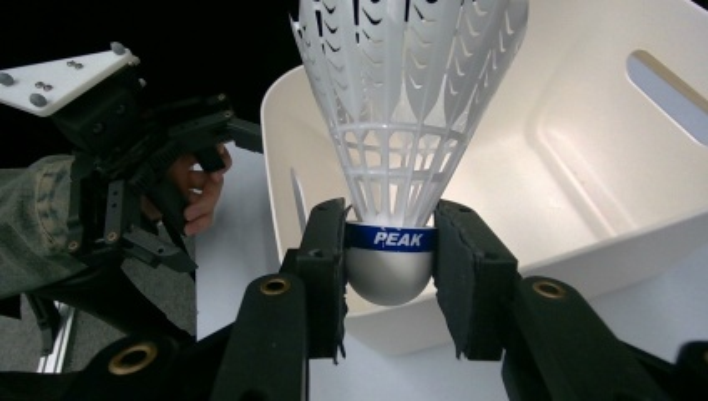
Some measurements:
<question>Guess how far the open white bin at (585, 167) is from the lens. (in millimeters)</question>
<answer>322 millimeters.</answer>
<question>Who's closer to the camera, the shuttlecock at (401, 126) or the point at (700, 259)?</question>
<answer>The shuttlecock at (401, 126).</answer>
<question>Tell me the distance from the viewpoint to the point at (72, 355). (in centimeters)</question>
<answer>115.2 centimeters.</answer>
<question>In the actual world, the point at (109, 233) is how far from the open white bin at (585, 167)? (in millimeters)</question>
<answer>370 millimeters.</answer>
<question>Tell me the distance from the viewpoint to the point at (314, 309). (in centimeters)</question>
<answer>7.3 centimeters.</answer>
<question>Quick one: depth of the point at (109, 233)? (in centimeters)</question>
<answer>20.9 centimeters.</answer>
